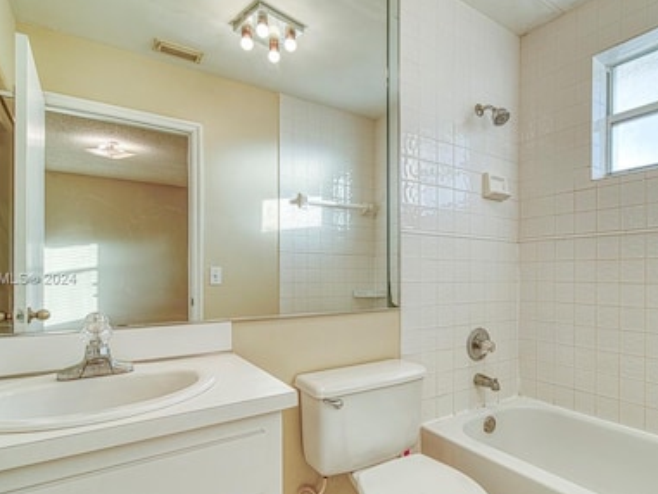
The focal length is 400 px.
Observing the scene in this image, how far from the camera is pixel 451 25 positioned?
198 cm

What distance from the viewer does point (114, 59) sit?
143 centimetres

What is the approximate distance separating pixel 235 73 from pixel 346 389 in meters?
1.23

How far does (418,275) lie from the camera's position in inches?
70.6

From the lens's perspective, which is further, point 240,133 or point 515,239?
point 515,239

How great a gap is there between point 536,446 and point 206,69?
2222 millimetres

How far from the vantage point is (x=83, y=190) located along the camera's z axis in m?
1.32

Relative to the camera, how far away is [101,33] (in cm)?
141

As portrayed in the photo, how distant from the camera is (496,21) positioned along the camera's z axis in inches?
83.4

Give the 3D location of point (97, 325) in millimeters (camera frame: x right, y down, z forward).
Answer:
(-578, 217, 1168)

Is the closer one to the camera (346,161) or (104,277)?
(104,277)

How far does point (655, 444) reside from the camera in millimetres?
1373

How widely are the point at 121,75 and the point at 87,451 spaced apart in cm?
113

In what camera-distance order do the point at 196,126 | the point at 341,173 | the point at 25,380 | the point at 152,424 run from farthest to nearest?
the point at 341,173, the point at 196,126, the point at 25,380, the point at 152,424

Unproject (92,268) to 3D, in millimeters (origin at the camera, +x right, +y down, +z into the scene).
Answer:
(-653, 76, 1311)

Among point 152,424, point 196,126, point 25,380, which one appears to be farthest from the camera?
point 196,126

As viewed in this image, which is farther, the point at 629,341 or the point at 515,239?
the point at 515,239

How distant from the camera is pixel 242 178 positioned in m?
1.58

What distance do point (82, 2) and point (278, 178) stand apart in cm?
73

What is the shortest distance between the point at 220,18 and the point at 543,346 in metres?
2.07

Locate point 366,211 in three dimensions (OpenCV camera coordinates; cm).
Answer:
(20, -15, 182)

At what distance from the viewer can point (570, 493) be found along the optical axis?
43.3 inches

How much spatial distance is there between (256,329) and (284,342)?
0.12 meters
